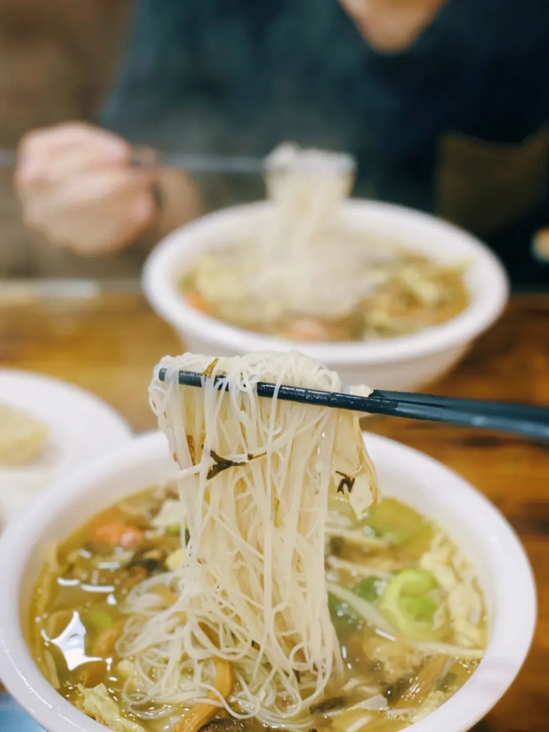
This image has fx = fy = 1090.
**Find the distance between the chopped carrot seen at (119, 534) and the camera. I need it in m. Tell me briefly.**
It's 0.474 meters away.

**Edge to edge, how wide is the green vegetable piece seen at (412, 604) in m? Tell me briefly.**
0.021 meters or so.

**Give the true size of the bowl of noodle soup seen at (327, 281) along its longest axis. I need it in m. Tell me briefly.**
That's around 0.219 meters.

